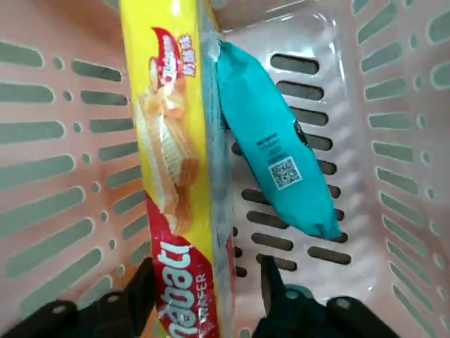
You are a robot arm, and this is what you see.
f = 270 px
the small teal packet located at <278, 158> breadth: 36 millimeters.
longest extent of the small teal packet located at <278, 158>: 124 millimeters.
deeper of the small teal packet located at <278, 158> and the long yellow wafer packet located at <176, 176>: The small teal packet.
